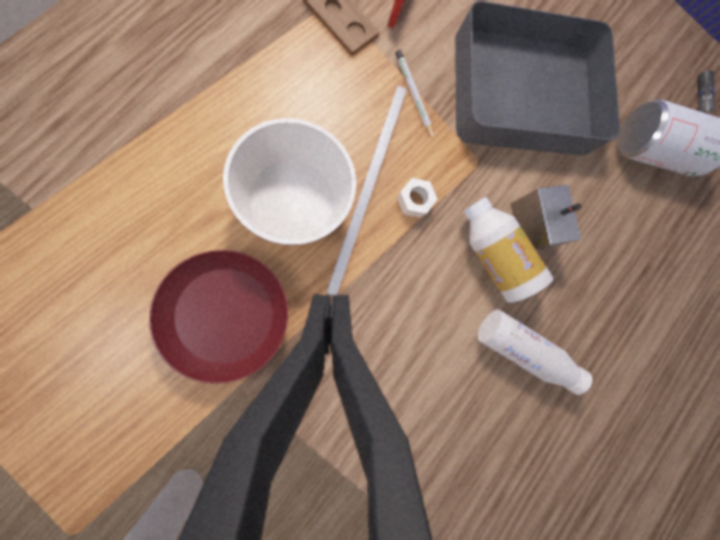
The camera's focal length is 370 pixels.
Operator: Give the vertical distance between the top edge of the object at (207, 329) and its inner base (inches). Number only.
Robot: 0.8
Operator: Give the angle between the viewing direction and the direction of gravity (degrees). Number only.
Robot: 12
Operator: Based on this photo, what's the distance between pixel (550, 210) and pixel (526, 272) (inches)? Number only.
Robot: 3.1
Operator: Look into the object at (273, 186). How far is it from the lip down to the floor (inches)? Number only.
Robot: 2.5
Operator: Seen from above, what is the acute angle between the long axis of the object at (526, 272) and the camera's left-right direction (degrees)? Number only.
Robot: 57
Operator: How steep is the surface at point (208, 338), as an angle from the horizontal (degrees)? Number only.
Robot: 0
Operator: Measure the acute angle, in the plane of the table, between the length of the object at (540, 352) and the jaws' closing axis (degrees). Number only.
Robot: 30
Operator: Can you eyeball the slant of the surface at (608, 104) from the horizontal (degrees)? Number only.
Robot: 90
